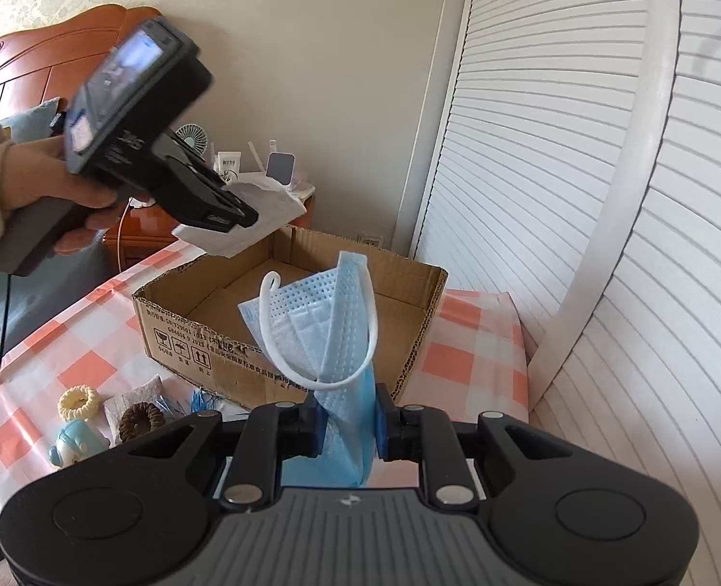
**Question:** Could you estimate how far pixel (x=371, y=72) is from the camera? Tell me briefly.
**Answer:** About 89.1 cm from the camera.

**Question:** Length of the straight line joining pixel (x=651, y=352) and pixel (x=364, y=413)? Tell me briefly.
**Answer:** 28.4 cm

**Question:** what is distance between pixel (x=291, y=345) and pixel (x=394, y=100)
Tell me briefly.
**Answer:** Roughly 101.5 cm in a straight line.

